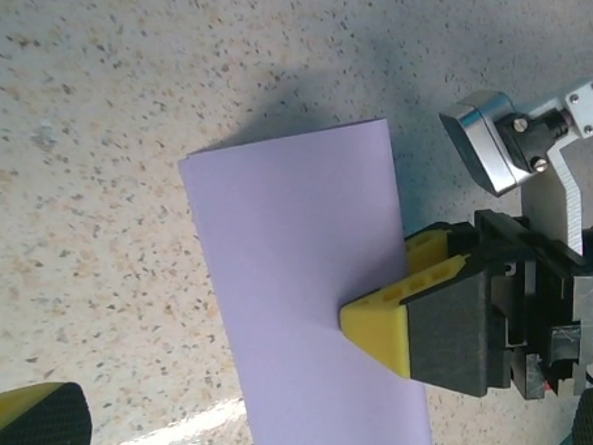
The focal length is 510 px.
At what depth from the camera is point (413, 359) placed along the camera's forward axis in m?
0.214

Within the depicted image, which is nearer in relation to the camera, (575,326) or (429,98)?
(575,326)

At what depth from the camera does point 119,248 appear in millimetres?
197

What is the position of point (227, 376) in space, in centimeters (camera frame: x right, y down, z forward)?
(-3.0, 6.9, 22.8)

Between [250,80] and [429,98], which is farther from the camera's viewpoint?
[429,98]

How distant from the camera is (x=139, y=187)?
0.203 metres

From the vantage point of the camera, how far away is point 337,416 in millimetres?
244

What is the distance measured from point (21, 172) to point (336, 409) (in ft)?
0.554

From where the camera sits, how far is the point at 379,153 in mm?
230

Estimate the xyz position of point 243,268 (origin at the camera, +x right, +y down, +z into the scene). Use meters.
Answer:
(-0.023, 0.020, 0.225)

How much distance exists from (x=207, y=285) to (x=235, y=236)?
24mm

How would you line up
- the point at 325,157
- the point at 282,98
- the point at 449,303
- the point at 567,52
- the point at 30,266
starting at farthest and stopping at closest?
the point at 567,52
the point at 282,98
the point at 325,157
the point at 449,303
the point at 30,266

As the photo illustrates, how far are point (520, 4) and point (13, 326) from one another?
42.4 centimetres

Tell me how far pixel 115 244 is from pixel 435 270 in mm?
134

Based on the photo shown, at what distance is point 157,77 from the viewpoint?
208mm

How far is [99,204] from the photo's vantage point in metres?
0.193

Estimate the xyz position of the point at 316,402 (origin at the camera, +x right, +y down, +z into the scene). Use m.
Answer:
(0.010, 0.086, 0.241)

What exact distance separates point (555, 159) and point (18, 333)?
0.212 m

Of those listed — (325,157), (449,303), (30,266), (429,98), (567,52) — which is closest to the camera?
(30,266)

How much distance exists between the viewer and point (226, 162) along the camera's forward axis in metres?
0.218

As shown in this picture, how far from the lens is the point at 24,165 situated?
17.7 centimetres

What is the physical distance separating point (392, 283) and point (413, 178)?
9.9 cm

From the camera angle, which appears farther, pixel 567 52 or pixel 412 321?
pixel 567 52
